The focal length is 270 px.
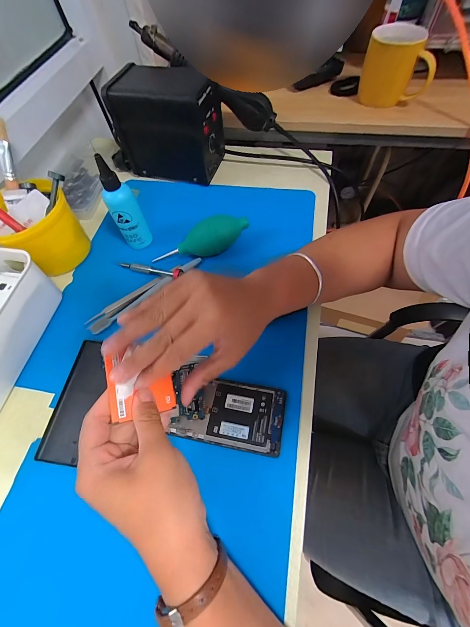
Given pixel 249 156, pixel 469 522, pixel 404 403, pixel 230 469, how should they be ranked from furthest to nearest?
pixel 249 156, pixel 404 403, pixel 230 469, pixel 469 522

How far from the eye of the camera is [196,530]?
0.613ft

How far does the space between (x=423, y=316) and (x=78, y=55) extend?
811mm

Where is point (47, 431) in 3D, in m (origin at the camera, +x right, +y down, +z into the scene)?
(-0.209, 0.132, 0.307)

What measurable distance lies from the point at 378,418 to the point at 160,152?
0.570 meters

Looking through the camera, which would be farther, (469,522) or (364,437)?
(364,437)

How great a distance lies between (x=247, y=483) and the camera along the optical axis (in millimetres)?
277

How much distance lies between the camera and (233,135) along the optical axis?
0.545 m

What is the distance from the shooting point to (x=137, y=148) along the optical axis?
1.516 ft

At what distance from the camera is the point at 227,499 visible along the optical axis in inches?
10.54

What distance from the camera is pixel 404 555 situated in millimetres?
362

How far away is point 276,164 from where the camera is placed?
50.7 centimetres

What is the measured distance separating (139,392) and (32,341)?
20.9 centimetres

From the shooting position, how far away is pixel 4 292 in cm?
33.2

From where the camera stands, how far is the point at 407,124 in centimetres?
47.0

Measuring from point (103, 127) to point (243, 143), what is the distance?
33.2 centimetres

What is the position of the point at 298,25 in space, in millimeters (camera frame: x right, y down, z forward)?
(99, -446, 426)

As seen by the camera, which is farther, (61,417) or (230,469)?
(61,417)

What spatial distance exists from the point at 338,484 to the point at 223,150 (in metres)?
0.584

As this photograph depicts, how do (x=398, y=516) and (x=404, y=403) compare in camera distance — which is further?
(x=404, y=403)

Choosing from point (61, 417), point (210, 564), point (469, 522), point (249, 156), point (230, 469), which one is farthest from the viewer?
point (249, 156)

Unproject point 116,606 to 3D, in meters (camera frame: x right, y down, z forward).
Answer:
(-0.116, 0.287, 0.269)

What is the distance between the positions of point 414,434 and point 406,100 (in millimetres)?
555
